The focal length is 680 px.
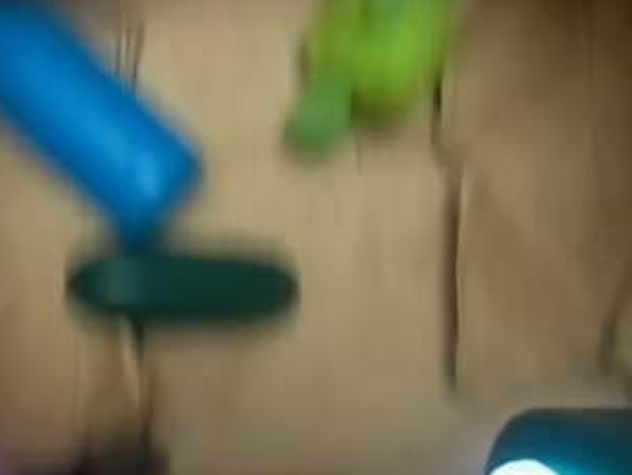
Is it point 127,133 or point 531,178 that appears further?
point 531,178

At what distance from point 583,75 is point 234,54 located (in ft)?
0.376

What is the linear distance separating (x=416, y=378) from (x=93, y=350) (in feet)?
0.349

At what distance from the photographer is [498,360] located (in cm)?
23.6

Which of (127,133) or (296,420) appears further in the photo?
(296,420)

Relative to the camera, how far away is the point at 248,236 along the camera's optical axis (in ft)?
0.732

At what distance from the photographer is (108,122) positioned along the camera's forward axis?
7.12 inches

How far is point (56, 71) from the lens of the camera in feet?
0.589

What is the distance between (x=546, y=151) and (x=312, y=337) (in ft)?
0.323

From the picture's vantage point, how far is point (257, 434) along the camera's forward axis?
0.738 feet

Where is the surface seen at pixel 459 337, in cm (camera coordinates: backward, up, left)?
(-23.5, -3.3, -4.7)

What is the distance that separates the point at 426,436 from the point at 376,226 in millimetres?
72

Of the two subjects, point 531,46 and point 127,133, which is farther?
point 531,46

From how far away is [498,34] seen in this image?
22.8 centimetres

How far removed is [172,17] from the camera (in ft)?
0.703

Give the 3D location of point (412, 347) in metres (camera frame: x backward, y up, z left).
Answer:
(-0.234, -0.037, -0.032)

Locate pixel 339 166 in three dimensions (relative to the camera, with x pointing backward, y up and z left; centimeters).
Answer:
(-22.8, 2.3, -0.8)

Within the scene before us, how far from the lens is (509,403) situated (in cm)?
23.7

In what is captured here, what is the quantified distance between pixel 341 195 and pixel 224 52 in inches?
2.37

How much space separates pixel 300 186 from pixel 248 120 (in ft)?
0.090

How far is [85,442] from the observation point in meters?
0.206
